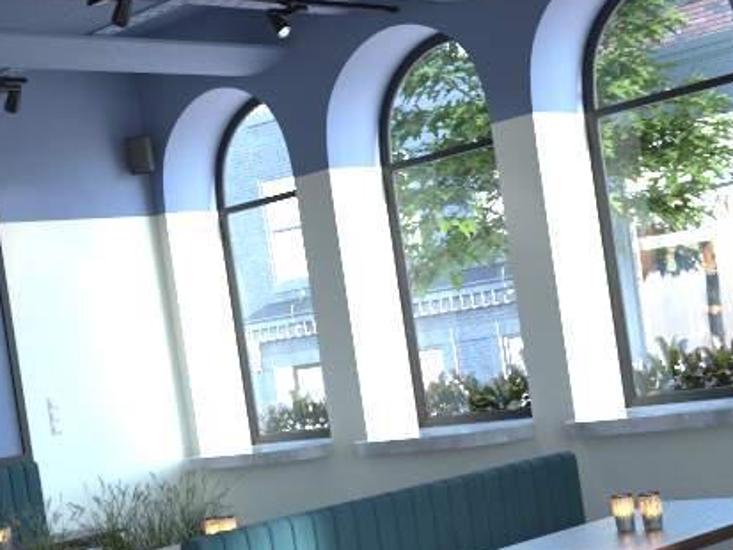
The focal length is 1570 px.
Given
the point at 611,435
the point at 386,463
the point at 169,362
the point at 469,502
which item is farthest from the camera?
the point at 169,362

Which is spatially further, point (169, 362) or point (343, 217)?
point (169, 362)

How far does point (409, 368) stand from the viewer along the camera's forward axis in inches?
395

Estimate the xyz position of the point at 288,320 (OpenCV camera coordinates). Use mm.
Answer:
(-537, 313, 10810)

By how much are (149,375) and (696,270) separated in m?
3.95

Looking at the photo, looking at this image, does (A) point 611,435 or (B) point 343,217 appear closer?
(A) point 611,435

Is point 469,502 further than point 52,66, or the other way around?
point 52,66

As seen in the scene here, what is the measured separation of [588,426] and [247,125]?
3887mm

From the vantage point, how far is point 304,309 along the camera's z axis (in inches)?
421

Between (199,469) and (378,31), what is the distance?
10.2ft

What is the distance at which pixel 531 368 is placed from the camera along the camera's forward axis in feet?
28.8

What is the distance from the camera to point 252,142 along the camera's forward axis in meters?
10.9

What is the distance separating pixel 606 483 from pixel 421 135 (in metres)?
2.62

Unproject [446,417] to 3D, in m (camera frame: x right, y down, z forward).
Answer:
(0.50, 0.90, 9.85)

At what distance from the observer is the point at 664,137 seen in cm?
868

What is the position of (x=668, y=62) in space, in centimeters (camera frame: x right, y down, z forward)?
(162, -114, 864)

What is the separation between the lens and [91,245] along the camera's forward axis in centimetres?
1051

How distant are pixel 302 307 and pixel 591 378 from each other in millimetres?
2622

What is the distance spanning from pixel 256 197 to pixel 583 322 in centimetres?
306

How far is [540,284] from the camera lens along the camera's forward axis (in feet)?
28.5

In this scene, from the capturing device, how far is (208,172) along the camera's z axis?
1116 centimetres

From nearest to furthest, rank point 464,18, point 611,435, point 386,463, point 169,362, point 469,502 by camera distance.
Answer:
1. point 469,502
2. point 611,435
3. point 464,18
4. point 386,463
5. point 169,362

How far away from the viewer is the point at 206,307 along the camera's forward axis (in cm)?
1101
